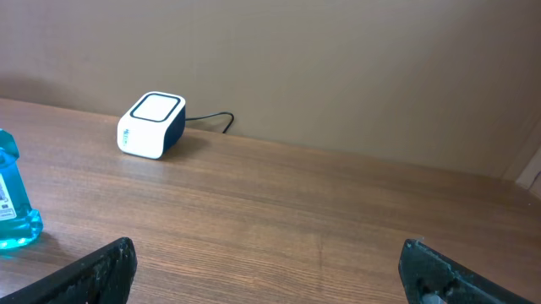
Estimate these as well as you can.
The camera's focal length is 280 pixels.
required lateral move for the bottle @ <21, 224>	left
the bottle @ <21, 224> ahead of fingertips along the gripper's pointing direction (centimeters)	15.4
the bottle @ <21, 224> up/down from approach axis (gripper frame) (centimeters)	down 11.7
